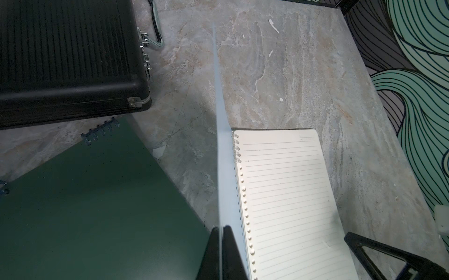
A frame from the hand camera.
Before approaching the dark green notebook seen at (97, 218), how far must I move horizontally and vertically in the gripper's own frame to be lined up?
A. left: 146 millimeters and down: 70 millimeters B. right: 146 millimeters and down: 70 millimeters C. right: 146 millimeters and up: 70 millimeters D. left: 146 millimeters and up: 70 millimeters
A
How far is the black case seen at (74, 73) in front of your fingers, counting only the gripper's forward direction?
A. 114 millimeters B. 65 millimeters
A
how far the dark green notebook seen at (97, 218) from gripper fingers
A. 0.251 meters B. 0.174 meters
B
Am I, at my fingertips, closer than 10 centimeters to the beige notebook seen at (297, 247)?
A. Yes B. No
B
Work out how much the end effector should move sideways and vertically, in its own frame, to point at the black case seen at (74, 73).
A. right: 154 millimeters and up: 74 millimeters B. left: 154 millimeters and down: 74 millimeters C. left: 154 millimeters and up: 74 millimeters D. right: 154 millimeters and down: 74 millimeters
C
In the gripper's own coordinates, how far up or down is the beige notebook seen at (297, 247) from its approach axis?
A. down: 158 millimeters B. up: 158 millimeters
A
